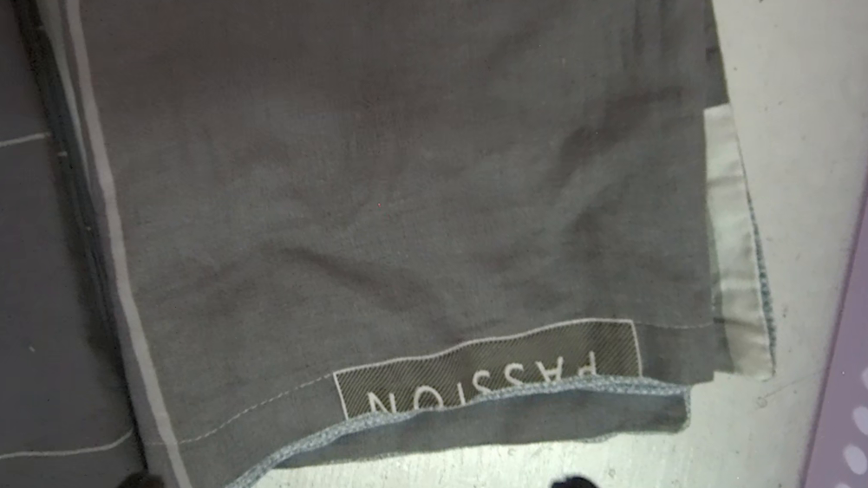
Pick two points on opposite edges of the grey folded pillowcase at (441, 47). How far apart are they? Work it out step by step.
Physical size ≈ 19.9 cm
Opposite edges: (81, 90), (713, 16)
Size in pixels = √((713 − 81)² + (90 − 16)²) = 636 px
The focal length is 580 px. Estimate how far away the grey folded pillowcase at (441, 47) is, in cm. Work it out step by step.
Distance = focal length × physical size ÷ size in pixels = 580 × 19.9 ÷ 636 = 18.1 cm
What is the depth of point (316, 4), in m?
0.187
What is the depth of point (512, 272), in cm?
20.1
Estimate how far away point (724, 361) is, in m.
0.194
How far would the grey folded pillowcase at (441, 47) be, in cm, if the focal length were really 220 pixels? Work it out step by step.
Distance = focal length × physical size ÷ size in pixels = 220 × 19.9 ÷ 636 = 6.9 cm
